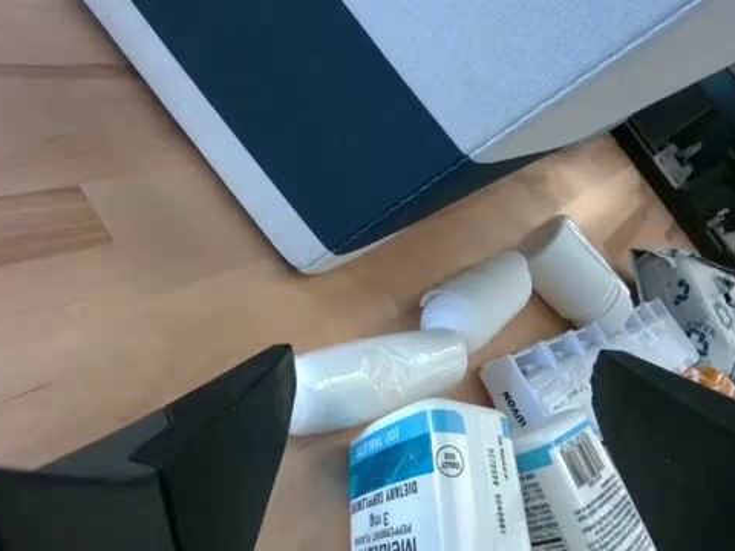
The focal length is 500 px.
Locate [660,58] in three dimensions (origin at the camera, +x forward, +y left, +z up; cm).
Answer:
(12.3, -7.6, 5.6)

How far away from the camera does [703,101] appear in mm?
630

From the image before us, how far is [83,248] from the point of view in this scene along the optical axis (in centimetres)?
14.9

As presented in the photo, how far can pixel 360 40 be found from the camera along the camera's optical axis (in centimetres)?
13.7

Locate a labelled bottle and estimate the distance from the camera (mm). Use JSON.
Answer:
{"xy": [432, 475], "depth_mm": 134}

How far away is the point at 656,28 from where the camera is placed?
10.2cm

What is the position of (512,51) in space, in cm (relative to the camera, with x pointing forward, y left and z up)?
(11.8, -3.5, 5.4)

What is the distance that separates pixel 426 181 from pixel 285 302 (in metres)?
0.07

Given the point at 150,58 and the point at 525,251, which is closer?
the point at 150,58

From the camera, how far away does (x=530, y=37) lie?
11.5cm

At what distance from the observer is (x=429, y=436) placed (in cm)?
14.0

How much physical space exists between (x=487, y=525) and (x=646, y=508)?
0.06 metres

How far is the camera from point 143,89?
19.0 cm

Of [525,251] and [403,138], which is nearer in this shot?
[403,138]

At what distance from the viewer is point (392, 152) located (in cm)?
14.5

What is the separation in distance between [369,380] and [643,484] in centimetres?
9.1

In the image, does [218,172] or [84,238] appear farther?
[218,172]

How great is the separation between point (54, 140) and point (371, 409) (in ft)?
0.43
